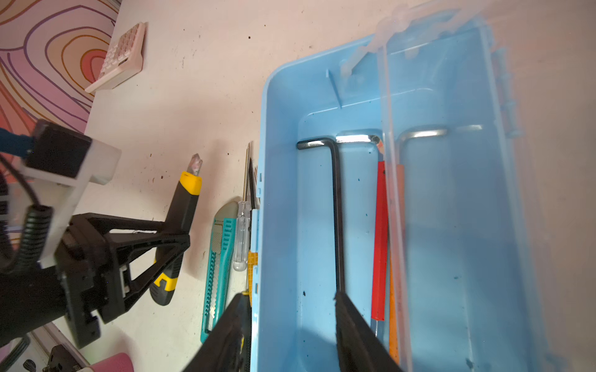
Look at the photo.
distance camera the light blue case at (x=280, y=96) About 197 millimeters
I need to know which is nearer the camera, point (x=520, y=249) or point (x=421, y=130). Point (x=520, y=249)
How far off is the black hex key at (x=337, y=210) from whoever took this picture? About 204 millimeters
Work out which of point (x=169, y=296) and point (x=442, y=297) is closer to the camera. Point (x=442, y=297)
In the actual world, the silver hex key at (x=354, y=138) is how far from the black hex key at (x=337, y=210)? About 70 millimeters
